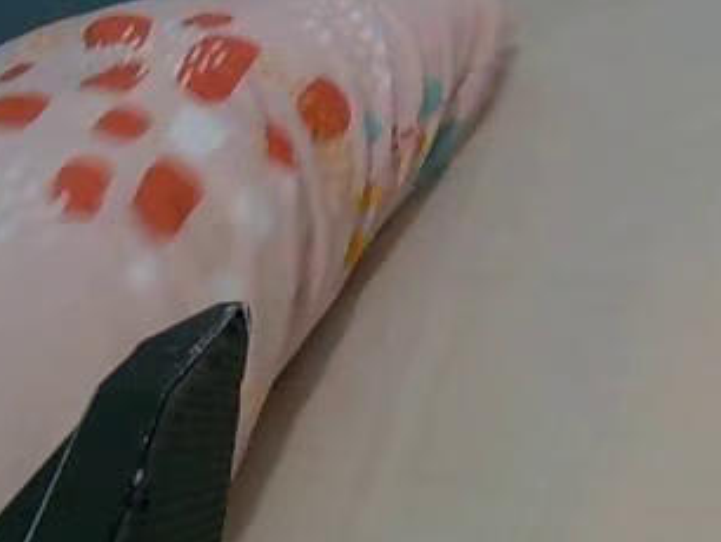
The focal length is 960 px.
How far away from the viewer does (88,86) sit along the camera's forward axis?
0.420 metres

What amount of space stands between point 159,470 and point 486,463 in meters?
0.264

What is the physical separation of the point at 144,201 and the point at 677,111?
27.1cm

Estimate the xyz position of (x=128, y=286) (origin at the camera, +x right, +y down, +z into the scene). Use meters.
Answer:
(-0.079, 0.005, 0.337)

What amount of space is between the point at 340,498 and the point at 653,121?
252 millimetres

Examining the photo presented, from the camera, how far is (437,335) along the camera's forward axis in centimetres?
41.3

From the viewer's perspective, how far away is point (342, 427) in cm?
39.3

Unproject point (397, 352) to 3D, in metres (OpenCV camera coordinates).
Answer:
(0.016, 0.035, 0.418)

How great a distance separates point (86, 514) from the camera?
0.078 metres

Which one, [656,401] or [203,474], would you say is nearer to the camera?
[203,474]

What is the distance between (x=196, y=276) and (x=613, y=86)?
0.948 ft

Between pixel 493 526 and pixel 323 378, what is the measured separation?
0.444 ft

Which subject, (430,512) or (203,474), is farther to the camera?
(430,512)

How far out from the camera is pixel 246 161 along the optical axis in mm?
392

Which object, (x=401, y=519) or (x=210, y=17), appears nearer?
(x=401, y=519)

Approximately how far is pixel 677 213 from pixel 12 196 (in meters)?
0.265

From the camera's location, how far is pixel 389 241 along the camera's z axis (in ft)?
1.645

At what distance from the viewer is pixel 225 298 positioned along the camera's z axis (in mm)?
357

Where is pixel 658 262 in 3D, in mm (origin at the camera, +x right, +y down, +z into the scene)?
(121, -4, 379)

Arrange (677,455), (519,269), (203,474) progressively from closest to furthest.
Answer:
(203,474), (677,455), (519,269)

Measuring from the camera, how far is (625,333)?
35.4 cm

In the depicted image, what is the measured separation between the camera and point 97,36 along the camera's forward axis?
18.40 inches

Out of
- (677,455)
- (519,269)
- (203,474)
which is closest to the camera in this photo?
(203,474)
